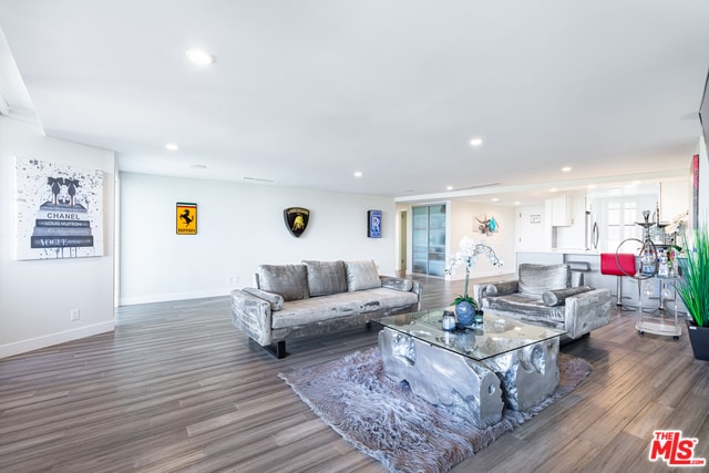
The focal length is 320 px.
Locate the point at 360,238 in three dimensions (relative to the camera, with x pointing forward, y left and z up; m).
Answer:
(8.70, -0.16, -0.06)

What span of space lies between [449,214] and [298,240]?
4.28m

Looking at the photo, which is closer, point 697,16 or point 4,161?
point 697,16

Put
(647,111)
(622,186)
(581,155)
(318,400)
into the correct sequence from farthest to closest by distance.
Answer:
(622,186), (581,155), (647,111), (318,400)

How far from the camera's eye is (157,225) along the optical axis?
19.5 feet

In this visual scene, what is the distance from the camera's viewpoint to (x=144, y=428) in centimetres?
208

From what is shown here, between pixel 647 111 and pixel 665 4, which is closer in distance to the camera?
pixel 665 4

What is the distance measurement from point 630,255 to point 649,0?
492 centimetres

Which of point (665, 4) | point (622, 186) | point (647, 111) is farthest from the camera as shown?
point (622, 186)

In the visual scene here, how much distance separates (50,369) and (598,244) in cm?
1072

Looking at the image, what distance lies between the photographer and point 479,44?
1.86 m

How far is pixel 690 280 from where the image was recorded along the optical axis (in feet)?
10.8

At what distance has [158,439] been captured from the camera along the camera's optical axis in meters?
1.97

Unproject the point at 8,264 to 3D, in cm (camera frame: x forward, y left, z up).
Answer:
(336, 361, -29)

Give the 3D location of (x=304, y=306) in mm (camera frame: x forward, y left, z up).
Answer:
(3562, 557, -771)

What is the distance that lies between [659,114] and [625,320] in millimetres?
3154

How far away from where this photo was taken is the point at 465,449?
72.2 inches

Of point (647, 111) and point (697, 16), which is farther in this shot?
point (647, 111)

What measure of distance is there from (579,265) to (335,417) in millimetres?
5654

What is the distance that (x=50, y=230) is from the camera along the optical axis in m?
3.62

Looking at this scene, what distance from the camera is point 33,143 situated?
355 centimetres

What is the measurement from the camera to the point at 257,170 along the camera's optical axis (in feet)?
18.1

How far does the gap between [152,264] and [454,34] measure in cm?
616
